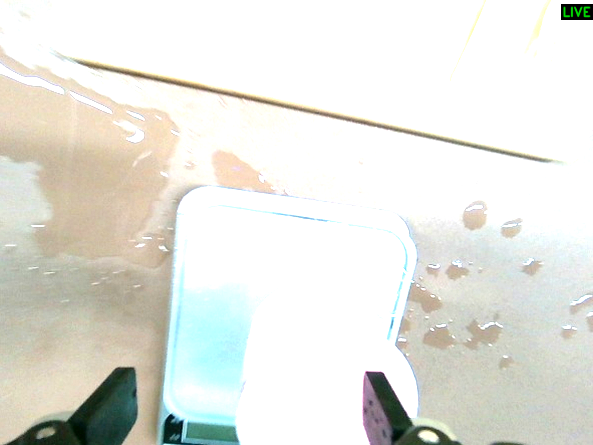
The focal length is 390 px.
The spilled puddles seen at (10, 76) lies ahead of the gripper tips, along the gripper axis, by three inches.
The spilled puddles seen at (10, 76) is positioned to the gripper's left.
